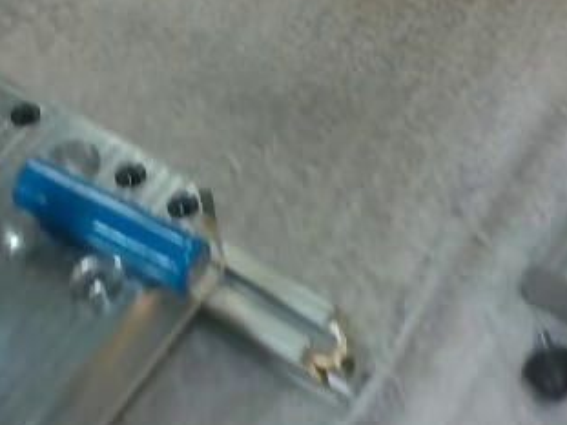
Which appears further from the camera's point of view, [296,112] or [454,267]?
[296,112]

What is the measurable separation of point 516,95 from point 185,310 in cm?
17.1

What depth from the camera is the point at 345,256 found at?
417 mm

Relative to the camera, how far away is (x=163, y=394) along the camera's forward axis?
15.38 inches

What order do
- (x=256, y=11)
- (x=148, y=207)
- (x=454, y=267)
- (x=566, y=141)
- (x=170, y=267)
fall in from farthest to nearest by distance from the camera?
(x=256, y=11) > (x=566, y=141) > (x=454, y=267) > (x=148, y=207) > (x=170, y=267)

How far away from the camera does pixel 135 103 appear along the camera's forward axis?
462mm

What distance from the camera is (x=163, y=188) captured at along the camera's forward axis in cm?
36.9

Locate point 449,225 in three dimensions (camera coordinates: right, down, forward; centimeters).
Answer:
(6.3, 0.5, 42.2)

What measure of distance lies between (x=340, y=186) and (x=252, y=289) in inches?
2.65

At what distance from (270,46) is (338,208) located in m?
0.086

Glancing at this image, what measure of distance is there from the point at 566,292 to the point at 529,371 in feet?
0.099

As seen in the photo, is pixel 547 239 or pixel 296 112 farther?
pixel 296 112

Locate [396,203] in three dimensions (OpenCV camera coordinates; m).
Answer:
(0.044, -0.004, 0.429)

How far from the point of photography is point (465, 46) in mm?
469

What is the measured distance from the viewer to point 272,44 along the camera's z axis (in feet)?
1.559

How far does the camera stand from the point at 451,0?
48.3cm

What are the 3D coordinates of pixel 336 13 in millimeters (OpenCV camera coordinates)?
(23, -85, 483)

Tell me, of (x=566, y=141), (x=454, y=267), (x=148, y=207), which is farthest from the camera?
(x=566, y=141)

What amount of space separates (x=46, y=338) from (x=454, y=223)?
0.537ft

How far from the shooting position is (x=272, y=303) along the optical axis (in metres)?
0.385

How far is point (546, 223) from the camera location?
420 mm

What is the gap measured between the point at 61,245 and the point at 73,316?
1.05 inches

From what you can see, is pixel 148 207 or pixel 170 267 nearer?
pixel 170 267
